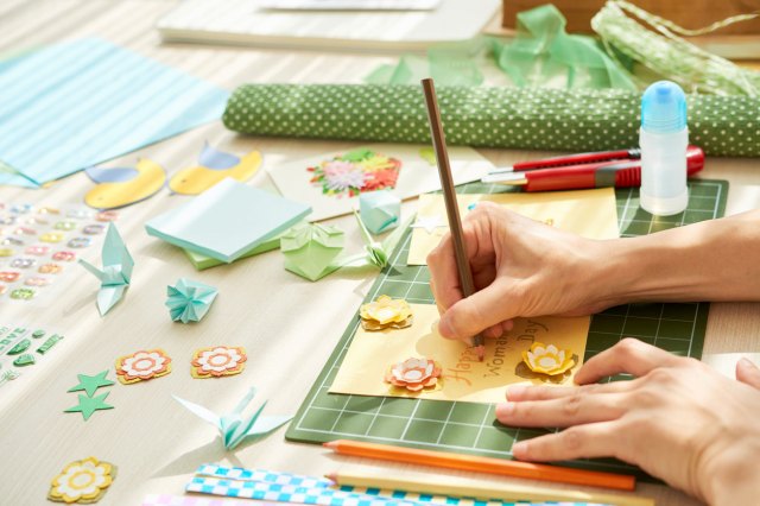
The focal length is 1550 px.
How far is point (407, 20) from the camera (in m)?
1.43
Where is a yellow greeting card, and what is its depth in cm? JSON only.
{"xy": [454, 359], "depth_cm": 96.3}
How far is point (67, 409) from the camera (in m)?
0.97
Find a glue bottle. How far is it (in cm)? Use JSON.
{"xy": [664, 150], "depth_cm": 106.9}
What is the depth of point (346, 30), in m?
1.44
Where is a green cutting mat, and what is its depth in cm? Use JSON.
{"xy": [481, 418], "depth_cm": 91.0}
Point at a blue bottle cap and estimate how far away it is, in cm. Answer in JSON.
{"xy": [664, 108], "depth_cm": 105.2}
